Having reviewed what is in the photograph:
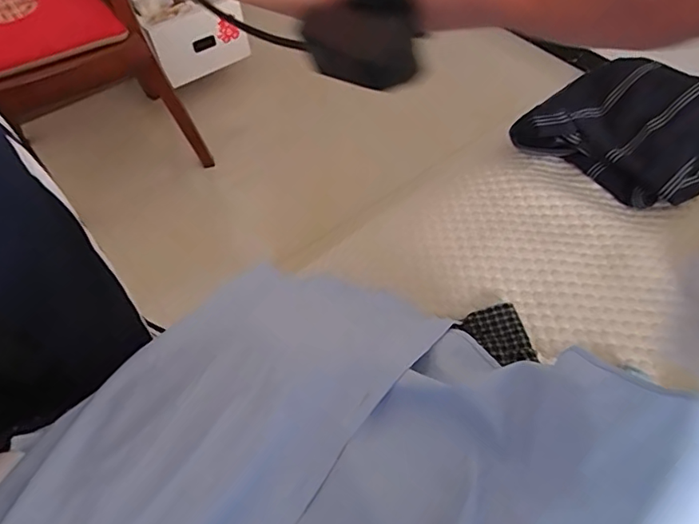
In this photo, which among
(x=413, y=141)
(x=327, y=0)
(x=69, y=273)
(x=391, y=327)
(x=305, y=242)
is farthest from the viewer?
(x=305, y=242)

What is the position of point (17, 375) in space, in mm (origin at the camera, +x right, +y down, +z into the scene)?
(-321, 110, 523)

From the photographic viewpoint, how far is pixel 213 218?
173.5cm

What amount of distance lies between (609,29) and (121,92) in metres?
1.838

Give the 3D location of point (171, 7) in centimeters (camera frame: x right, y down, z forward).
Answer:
(-55.3, -79.4, 164.4)

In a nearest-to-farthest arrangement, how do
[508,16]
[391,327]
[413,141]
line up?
[508,16], [391,327], [413,141]

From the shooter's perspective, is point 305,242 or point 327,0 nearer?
point 327,0

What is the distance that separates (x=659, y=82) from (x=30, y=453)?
956 millimetres

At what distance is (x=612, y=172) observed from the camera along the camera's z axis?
2.374 feet

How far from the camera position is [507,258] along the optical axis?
2.197 feet

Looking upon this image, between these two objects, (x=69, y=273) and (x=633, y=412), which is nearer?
(x=633, y=412)

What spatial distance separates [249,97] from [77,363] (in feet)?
4.438

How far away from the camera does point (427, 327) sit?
0.606m

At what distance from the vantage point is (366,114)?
1.603 m

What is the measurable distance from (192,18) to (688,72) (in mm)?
1417

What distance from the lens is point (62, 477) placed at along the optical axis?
0.465 meters

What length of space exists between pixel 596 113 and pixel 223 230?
1254 mm

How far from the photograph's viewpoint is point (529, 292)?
0.639 metres

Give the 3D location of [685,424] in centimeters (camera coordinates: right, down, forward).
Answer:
(26.4, 12.8, 38.7)

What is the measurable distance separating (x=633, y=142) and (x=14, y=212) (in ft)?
2.480

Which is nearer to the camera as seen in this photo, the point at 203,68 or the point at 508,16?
the point at 508,16

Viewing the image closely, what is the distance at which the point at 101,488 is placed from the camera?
0.458 m

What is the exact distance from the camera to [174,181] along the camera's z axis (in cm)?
173.8
